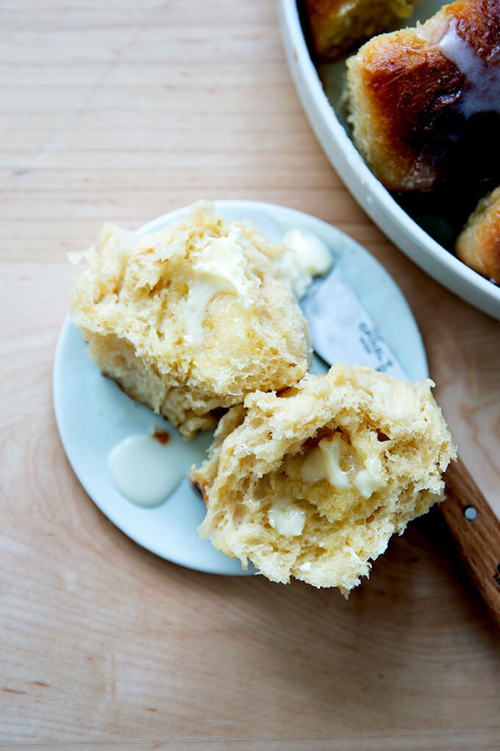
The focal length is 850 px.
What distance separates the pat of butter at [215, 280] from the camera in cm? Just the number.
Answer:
32.9
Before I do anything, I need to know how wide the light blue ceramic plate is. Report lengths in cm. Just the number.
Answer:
16.1
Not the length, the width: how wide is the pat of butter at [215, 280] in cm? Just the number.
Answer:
2.6
